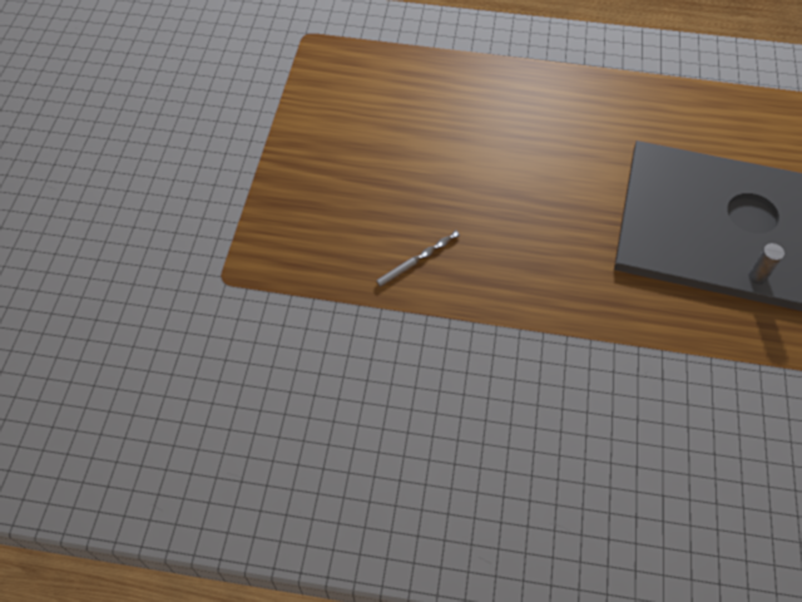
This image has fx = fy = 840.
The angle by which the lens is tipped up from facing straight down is 32 deg.
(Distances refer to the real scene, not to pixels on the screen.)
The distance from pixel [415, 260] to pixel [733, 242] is 23.7 centimeters.
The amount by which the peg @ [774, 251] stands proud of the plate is 3.1 centimeters.
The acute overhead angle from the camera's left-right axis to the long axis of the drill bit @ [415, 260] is 38 deg.
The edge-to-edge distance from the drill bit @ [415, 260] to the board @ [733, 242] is 11.6 centimeters.
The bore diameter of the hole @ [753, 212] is 3.9 centimeters.
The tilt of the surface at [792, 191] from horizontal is 0 deg.
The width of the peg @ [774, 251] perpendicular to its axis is 1.3 centimeters.
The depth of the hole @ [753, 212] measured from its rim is 0.7 centimeters.
